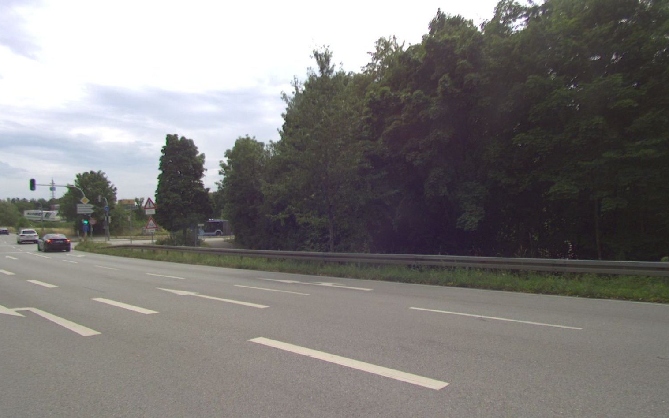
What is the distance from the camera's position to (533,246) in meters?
19.8

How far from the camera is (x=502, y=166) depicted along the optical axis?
17666 mm

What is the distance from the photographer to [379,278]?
13.9 m

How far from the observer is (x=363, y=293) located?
1085 centimetres

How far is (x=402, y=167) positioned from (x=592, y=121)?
273 inches

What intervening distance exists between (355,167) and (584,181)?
830 centimetres

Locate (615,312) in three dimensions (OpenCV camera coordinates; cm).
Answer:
(510, 183, 807)

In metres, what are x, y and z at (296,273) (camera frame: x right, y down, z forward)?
(-1.46, 2.39, 16.60)

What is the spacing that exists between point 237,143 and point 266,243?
10.4 meters

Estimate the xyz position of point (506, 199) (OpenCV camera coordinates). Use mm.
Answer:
(7043, -357, 18248)

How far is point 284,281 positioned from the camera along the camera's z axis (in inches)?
550

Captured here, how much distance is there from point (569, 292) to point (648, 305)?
1.76 m

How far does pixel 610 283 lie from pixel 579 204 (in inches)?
385

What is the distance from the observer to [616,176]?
1556 centimetres

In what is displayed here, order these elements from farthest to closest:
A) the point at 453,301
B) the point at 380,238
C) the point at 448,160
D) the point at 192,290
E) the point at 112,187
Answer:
the point at 112,187 > the point at 380,238 > the point at 448,160 > the point at 192,290 > the point at 453,301

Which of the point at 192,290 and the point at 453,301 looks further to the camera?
the point at 192,290

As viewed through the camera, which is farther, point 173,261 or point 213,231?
point 213,231

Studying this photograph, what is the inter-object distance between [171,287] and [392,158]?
10502 millimetres

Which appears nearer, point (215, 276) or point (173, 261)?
point (215, 276)

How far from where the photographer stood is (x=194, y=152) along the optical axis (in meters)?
44.9

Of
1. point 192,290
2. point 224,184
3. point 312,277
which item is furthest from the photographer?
point 224,184

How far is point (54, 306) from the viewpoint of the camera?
8.92m

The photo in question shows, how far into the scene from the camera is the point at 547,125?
56.5 feet
